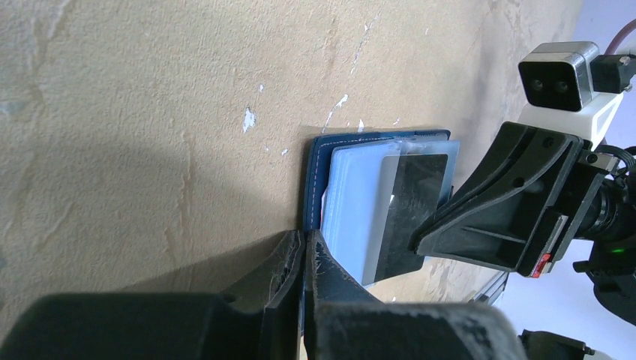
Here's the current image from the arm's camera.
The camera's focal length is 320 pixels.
Input: How far off is pixel x=511, y=313 from pixel x=574, y=127 in mm? Leave out the unit.
Output: 640
Input: Which one is less deep in the scene, pixel x=511, y=313 or pixel x=79, y=159?
Output: pixel x=79, y=159
Input: What's the spatial distance between pixel x=571, y=173 and pixel x=13, y=208 in mm? Leave out the unit.
Output: 283
Input: which is deeper pixel x=13, y=208 or pixel x=571, y=173
Output: pixel x=571, y=173
Input: Find the distance between pixel x=541, y=65 and the camera. Report lengths in mm. Leave out the unit.
Output: 221
Input: depth from camera for pixel x=574, y=127
Report lengths in mm. Leave out the unit.
Output: 223
Input: how far away is pixel x=541, y=65 from pixel x=79, y=159
Report lengths in mm. Leave out the unit.
Output: 266
